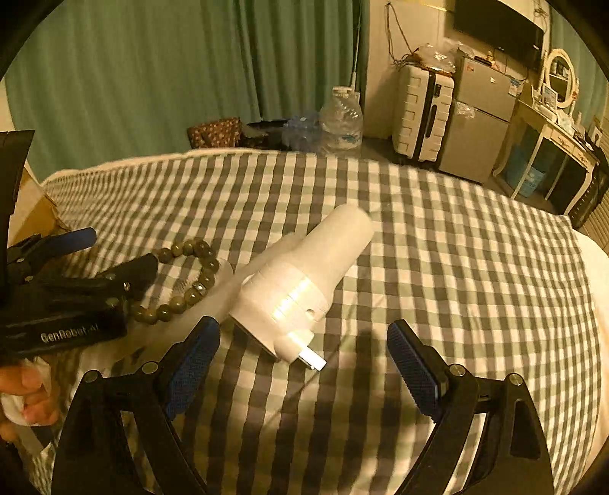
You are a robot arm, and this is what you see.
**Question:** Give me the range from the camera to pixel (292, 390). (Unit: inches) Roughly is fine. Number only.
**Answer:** 4

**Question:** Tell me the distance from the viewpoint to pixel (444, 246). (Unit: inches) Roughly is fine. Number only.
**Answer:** 6

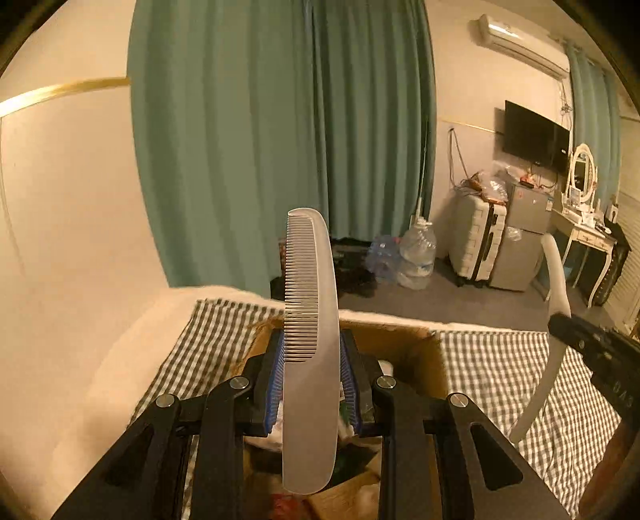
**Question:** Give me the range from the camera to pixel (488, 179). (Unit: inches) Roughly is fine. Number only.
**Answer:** 50

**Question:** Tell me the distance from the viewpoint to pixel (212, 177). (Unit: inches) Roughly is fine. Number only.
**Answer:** 30

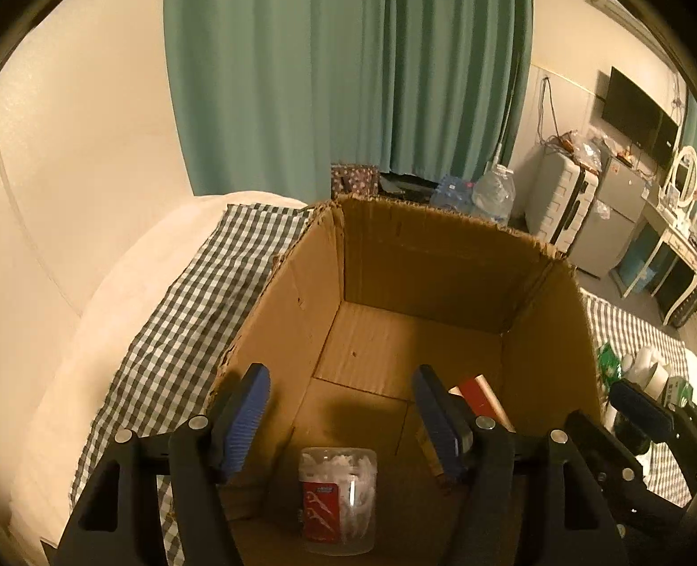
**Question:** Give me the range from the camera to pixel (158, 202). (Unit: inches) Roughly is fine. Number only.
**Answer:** 15

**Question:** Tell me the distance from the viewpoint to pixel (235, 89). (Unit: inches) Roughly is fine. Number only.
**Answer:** 20

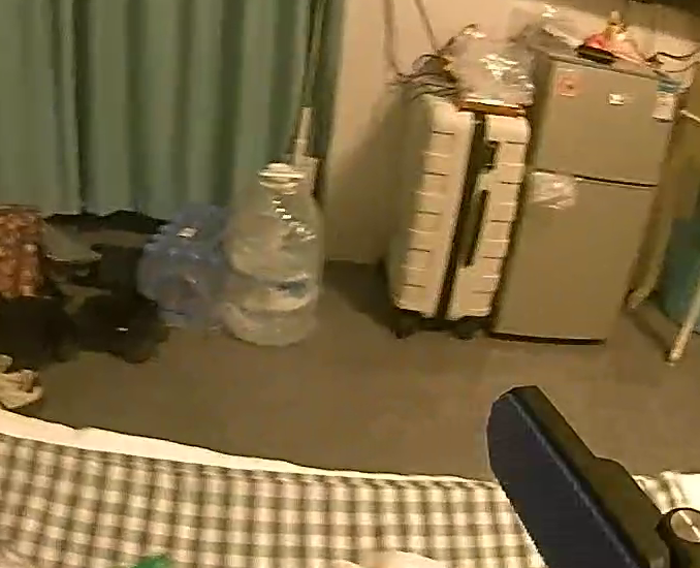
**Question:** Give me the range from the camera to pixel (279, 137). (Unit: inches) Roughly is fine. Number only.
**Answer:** 79

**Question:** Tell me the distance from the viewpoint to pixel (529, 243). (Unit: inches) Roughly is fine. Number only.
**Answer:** 66

